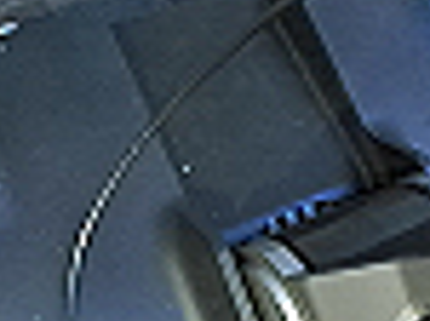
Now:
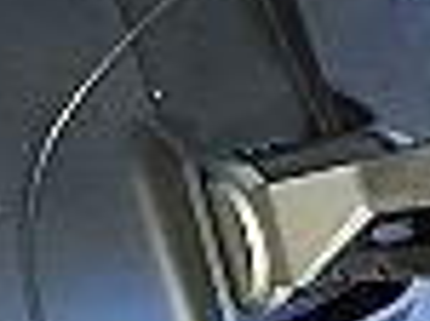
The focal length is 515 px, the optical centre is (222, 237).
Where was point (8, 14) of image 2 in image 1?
[31, 118]
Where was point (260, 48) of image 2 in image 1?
[291, 101]
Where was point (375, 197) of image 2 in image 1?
[420, 299]
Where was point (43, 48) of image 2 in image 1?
[67, 147]
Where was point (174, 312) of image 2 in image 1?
out of view
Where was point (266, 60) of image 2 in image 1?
[299, 112]
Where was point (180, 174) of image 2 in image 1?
[214, 259]
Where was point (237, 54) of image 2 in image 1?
[268, 112]
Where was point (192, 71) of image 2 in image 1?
[221, 139]
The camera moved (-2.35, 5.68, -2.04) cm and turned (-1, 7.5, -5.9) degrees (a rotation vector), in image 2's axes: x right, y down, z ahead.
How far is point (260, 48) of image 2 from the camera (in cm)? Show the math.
In image 1: (291, 101)
Lens distortion: small
Corrected for the turn = (291, 101) rotated by (1, -7.5, 5.9) degrees = (237, 97)
Disparity in y = 97 - 48 = 49 px
Pixels from centre = 97 - 237 = -140 px
Depth = (focal length · move down - pixels from centre · move ahead) / disparity = (515 · 5.68 - (-140) · (-2.04)) / 49 = (2925.2 - 285.6) / 49 = 2639.6 / 49 = 53.9 cm
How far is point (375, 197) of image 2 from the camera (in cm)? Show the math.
In image 1: (420, 299)
Lens distortion: small
Corrected for the turn = (420, 299) rotated by (1, -7.5, 5.9) degrees = (339, 303)
Disparity in y = 303 - 197 = 106 px
Pixels from centre = 303 - 237 = 66 px
Depth = (focal length · move down - pixels from centre · move ahead) / disparity = (515 · 5.68 - 66 · (-2.04)) / 106 = (2925.2 - (-134.64)) / 106 = 3059.84 / 106 = 28.9 cm
